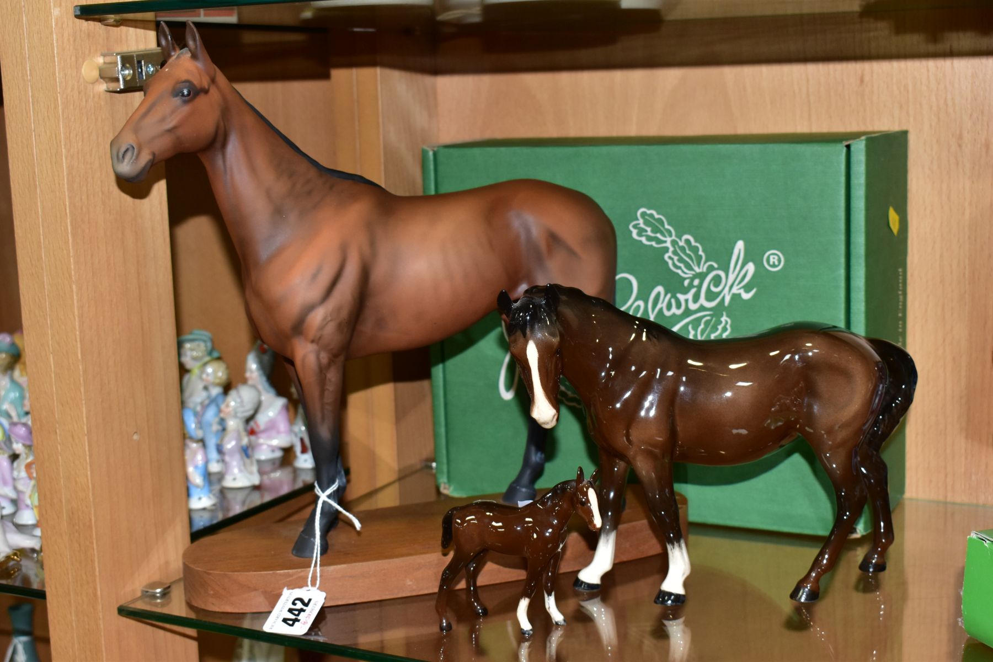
Question: What would you say the width of the green beswick box at (x=693, y=287) is?
Answer: Around 27.9 cm.

Question: What would you say the width of the matte brown horse figurine at (x=352, y=241) is?
Answer: Around 26.2 cm.

Question: What would you say the width of the white auction lot tag at (x=295, y=612) is?
Answer: Around 2.4 cm.

Question: When you look at this photo, can you tell me which of the two, the pink ceramic figurine at (x=268, y=412) or the white auction lot tag at (x=295, y=612), is positioned farther away from the camera that took it?
Answer: The pink ceramic figurine.

